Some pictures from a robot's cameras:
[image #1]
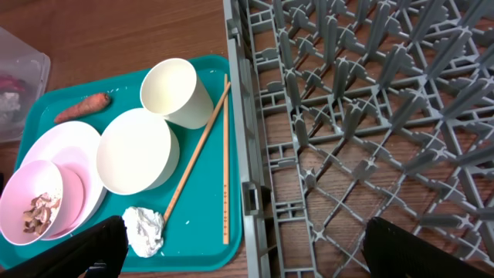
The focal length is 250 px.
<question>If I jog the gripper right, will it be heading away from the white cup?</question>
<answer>Yep.</answer>
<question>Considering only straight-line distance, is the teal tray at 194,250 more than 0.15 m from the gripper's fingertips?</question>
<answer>Yep.</answer>
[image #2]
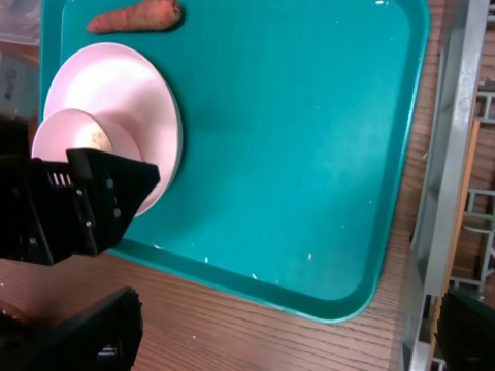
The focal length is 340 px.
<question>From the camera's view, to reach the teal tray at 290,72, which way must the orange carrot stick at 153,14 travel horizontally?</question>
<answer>right</answer>
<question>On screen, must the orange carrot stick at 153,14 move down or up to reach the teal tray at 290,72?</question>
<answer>down</answer>
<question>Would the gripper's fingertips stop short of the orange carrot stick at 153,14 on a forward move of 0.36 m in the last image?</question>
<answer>Nope.</answer>
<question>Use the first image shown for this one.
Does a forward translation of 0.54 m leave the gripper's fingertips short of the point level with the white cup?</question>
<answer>Nope.</answer>
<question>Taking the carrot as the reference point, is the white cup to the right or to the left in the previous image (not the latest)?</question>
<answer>right</answer>
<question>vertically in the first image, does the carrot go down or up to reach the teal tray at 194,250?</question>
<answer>down</answer>
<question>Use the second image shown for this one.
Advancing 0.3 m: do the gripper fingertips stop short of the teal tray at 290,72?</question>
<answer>Nope.</answer>
